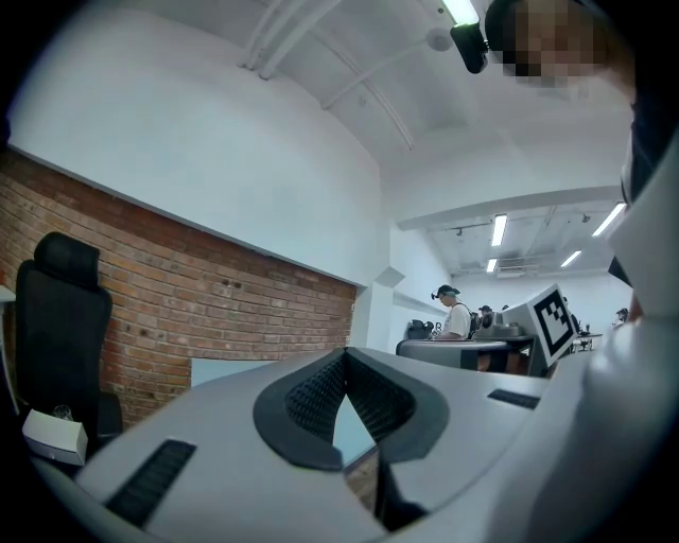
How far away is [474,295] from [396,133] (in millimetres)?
5427

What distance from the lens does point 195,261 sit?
2.205 feet

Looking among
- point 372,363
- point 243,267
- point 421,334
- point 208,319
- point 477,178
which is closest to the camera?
point 372,363

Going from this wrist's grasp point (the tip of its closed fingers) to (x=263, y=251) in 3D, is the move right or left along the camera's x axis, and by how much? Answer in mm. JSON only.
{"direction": "left", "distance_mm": 460}

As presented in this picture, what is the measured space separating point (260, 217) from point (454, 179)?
5.601ft

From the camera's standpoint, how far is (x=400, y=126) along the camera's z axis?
1396 millimetres

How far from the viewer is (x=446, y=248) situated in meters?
3.837

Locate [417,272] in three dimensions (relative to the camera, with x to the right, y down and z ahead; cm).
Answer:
(133.1, 3.6, 263.4)

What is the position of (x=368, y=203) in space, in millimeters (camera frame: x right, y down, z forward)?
(299, -722, 1640)

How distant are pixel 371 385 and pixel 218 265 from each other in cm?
97.8

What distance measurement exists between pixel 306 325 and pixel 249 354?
17.50 inches

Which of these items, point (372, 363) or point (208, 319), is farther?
point (208, 319)

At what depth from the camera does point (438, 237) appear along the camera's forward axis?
3.397 m

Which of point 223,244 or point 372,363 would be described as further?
point 223,244

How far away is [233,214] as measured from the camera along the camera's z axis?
72.0 centimetres

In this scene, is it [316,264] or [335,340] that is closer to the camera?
[316,264]

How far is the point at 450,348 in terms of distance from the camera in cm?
11.8

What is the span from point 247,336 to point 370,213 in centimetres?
156.1

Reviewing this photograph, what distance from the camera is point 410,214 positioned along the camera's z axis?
1492 millimetres

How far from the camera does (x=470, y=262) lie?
4.275 m

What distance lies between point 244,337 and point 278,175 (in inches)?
40.69

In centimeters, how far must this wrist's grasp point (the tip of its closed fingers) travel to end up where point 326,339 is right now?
129.0

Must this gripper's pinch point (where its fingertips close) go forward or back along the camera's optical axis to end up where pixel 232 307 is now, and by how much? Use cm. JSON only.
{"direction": "forward", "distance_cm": 69.1}

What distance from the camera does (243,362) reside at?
77.9 cm

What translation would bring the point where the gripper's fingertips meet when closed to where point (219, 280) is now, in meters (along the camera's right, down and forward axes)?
(-0.678, 0.005, 0.649)

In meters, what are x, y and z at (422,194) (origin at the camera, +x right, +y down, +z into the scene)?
(0.838, -0.774, 1.452)

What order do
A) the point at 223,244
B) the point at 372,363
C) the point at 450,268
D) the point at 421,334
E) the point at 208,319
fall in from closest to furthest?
the point at 372,363
the point at 208,319
the point at 223,244
the point at 421,334
the point at 450,268
